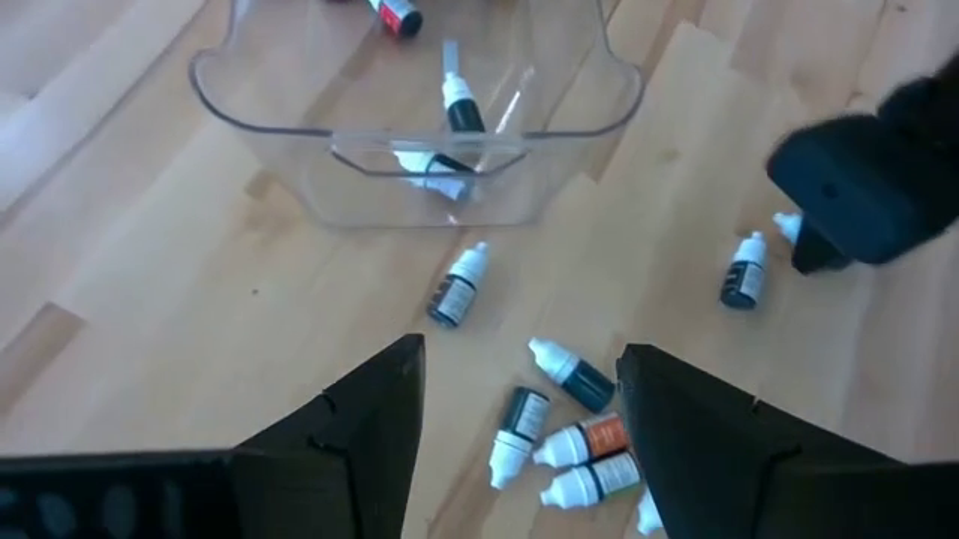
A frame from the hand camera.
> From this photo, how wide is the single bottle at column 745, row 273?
Approximately 0.8 in
